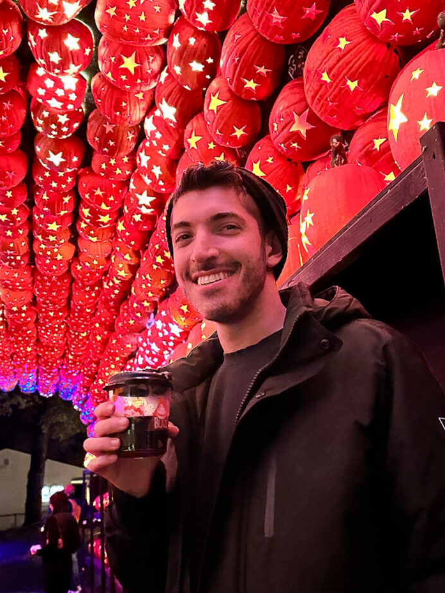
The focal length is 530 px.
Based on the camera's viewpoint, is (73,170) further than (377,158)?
Yes

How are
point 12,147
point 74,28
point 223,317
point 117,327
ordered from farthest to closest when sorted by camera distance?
point 117,327 > point 12,147 > point 74,28 > point 223,317

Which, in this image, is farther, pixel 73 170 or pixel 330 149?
pixel 73 170

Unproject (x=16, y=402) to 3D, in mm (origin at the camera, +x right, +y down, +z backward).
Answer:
(-6724, 3455, -17183)

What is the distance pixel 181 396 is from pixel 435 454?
0.61 m

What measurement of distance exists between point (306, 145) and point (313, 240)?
71 centimetres

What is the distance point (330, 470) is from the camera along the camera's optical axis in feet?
3.25

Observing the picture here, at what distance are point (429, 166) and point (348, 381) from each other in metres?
0.50

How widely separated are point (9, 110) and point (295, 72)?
2.23 m

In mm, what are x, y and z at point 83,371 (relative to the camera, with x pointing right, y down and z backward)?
(-2806, 1505, -10637)

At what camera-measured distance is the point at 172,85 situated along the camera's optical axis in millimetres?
3413

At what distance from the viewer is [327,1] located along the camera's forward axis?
240cm

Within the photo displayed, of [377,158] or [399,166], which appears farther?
[377,158]

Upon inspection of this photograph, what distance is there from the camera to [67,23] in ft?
10.8

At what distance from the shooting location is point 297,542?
0.97 metres

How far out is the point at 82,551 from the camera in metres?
10.8

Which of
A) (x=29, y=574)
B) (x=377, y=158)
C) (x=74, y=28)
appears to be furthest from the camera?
(x=29, y=574)

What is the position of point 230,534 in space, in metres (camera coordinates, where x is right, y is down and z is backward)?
(0.02, 0.47, -1.05)

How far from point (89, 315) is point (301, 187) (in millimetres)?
5749

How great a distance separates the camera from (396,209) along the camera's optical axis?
4.28 feet

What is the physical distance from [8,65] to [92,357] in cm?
643

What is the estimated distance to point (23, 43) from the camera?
4053 mm

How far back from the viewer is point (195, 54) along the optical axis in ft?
10.2
